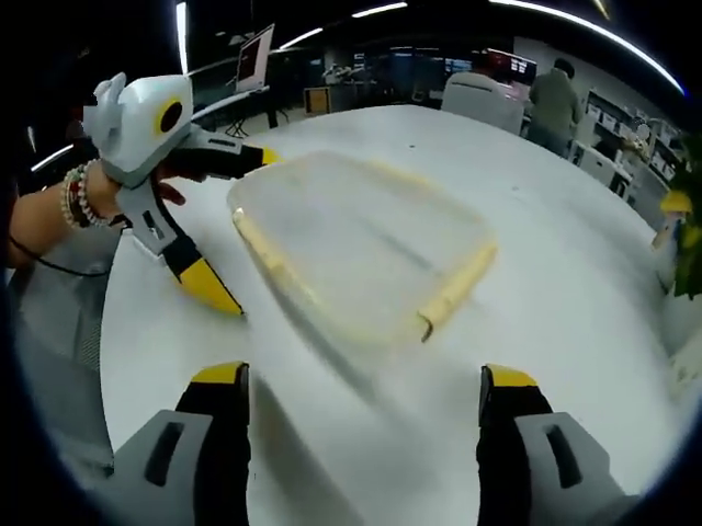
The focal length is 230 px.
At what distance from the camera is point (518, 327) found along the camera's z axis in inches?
5.68

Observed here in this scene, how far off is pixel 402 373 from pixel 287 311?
0.301 ft

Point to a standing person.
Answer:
(554, 104)

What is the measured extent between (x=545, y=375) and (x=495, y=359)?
0.156 ft

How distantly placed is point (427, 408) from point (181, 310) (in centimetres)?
21.2

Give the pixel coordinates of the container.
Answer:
[362,247]

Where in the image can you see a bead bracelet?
[82,203]

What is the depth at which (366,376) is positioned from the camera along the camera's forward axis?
0.427 feet

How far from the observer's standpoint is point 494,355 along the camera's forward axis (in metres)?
0.132

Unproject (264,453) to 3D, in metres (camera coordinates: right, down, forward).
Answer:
(-0.055, 0.108, 0.093)

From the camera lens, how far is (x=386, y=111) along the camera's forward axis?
2.464 feet

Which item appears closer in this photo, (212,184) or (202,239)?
(202,239)

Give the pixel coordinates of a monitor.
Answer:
(258,49)

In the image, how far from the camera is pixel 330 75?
391.6cm

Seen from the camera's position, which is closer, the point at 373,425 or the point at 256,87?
the point at 373,425

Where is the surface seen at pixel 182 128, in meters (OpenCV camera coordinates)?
(-0.143, -0.111, 0.122)

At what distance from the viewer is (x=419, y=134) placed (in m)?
0.487

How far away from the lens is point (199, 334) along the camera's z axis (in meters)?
0.148

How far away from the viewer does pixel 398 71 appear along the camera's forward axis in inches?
137.89

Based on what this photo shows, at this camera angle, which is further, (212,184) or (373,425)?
(212,184)

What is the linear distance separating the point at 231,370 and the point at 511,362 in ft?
0.562
